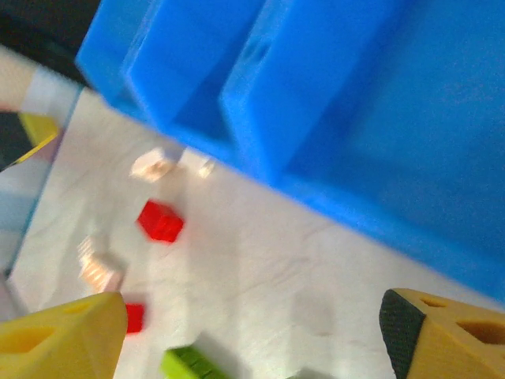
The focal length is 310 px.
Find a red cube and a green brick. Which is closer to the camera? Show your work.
Red cube: pixel (159, 222), depth ≈ 32.2 cm
Green brick: pixel (193, 365), depth ≈ 25.7 cm
Depths: 25.7 < 32.2
Closer to the camera: green brick
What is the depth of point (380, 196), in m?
0.218
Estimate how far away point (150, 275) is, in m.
0.358
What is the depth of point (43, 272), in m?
0.546
